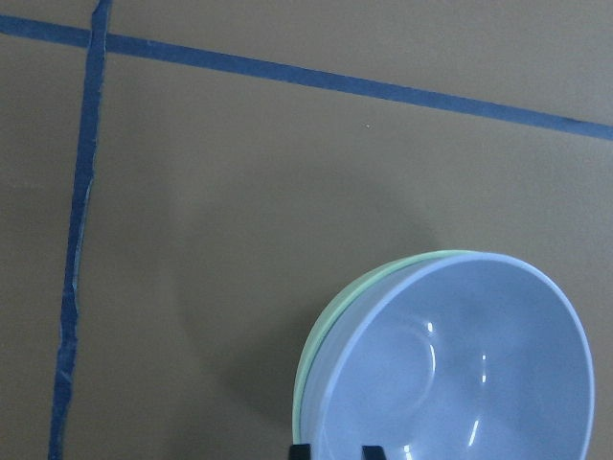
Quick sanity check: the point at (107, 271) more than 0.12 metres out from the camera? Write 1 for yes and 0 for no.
1

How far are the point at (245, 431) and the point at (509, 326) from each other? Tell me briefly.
They're about 0.158 metres apart.

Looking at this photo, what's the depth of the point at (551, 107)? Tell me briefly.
Approximately 0.291 metres.

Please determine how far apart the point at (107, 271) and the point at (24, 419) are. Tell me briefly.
My estimate is 0.087 metres.

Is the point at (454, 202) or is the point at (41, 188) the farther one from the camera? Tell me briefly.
It would be the point at (454, 202).

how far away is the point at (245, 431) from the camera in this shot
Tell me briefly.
Estimated at 0.256 metres.

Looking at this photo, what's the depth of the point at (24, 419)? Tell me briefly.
It's about 0.230 metres away.

